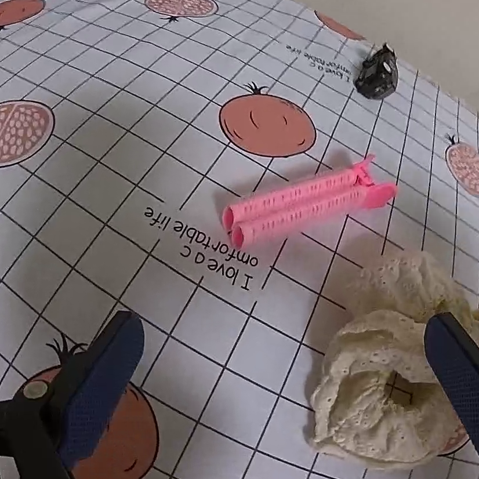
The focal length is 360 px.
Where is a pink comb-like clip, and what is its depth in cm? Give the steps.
Location: (275, 213)
Opposite edges: (301, 181), (315, 220)
Apparent size = sqrt((315 - 301)^2 + (220 - 181)^2) = 41 px
Real size: about 2.2 cm
Depth = focal length * real size / apparent size = 360 * 2.2 / 41 = 19.3 cm
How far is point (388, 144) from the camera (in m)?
0.277
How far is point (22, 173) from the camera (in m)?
0.166
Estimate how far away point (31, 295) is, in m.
0.138
